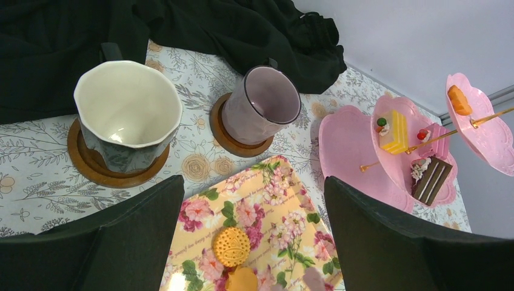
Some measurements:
(1) Smaller in real life: the brown layered cake at (431, 168) or the mauve mug at (263, 104)?
a: the brown layered cake
b: the mauve mug
Solution: a: the brown layered cake
(2) The cream-lined dark mug at (127, 100) is the target. Does the mauve mug at (263, 104) need to go farther from the camera or closer to it to reach it? Select one.
a: farther
b: closer
Solution: b: closer
(3) Assuming the brown layered cake at (431, 168) stays put, should the mauve mug at (263, 104) be carried down or up in the picture to reach it?
a: down
b: up
Solution: a: down
(4) Which way along the image's horizontal axis does the mauve mug at (263, 104) need to go to meet the brown layered cake at (431, 168)? Select left or right.
a: left
b: right
Solution: b: right
(5) what's the camera-frame offset from the yellow cake at (393, 142) to the brown layered cake at (431, 168) (left/right, up/down, forward/back)?
a: right 5.5 cm, up 3.9 cm, back 0.4 cm
b: left 5.5 cm, down 3.9 cm, back 0.4 cm
c: right 5.5 cm, down 3.9 cm, back 0.4 cm
d: left 5.5 cm, up 3.9 cm, back 0.4 cm
Solution: c: right 5.5 cm, down 3.9 cm, back 0.4 cm
(6) Which way must the yellow cake at (393, 142) move to reach the cream-lined dark mug at (127, 100), left or right?
a: left
b: right
Solution: a: left
